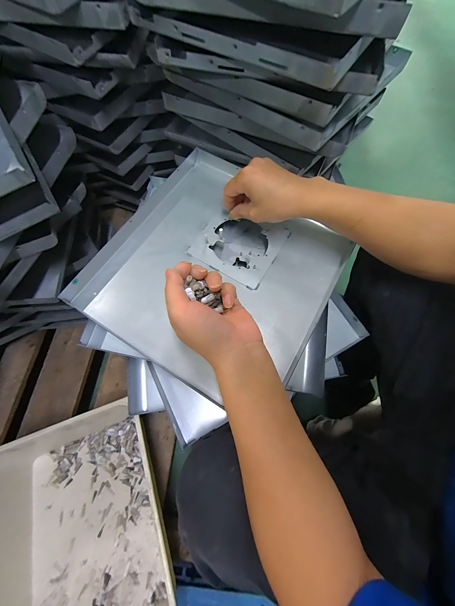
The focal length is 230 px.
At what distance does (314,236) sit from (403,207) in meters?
0.131

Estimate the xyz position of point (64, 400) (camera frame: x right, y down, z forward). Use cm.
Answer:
(-38.4, 23.0, 53.2)

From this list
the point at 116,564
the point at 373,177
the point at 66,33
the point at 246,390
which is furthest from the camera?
the point at 373,177

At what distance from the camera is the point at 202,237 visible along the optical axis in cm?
37.9

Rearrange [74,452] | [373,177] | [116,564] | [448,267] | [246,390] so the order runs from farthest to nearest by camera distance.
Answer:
[373,177], [74,452], [116,564], [448,267], [246,390]

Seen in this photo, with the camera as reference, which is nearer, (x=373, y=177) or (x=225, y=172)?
(x=225, y=172)

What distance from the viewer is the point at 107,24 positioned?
338mm

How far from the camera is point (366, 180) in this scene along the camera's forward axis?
3.152 feet

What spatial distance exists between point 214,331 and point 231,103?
1.319ft

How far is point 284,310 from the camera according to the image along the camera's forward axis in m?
0.343

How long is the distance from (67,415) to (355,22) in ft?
2.694

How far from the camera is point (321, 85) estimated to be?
0.916 feet

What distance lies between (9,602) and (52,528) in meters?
0.087

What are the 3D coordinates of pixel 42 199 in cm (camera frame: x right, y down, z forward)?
(-26.3, -14.7, 32.2)

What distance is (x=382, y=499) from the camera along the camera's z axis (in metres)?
0.284

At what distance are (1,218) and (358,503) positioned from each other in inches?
23.83

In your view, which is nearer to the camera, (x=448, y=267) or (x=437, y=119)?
(x=448, y=267)

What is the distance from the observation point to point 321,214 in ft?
0.972

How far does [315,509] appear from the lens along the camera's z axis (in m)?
0.182

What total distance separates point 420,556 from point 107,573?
0.504 m

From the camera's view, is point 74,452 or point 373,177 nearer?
point 74,452

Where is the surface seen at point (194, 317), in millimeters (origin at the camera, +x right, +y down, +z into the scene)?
(-31, 14, 213)

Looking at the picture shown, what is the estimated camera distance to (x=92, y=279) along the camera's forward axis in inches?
13.44
